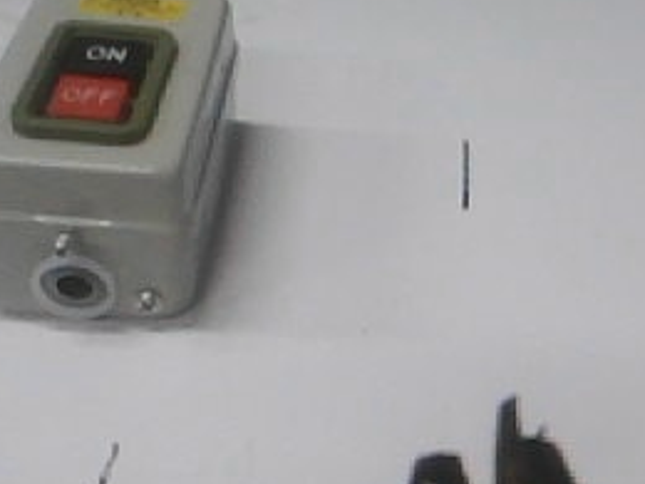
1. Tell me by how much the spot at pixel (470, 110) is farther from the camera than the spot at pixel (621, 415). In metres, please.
0.111 m.
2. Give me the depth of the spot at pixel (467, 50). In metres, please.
0.454 m.
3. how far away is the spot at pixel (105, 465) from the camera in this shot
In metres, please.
0.297 m.
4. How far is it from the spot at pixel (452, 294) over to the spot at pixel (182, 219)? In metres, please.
0.082 m.
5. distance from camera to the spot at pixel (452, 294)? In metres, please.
0.348 m.
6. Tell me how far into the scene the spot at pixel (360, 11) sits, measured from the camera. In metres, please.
0.473 m.
